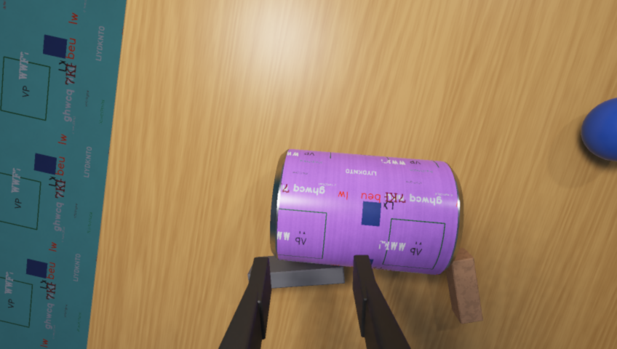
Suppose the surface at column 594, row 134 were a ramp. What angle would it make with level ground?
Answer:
approx. 77 deg
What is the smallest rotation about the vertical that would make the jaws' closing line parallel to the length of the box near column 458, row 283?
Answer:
approx. 79 deg
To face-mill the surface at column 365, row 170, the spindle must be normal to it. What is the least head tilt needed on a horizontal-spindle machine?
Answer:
approx. 35 deg
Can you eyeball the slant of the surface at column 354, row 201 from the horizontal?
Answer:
approx. 23 deg
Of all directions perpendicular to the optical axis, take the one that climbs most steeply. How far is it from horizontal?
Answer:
approx. 10 deg
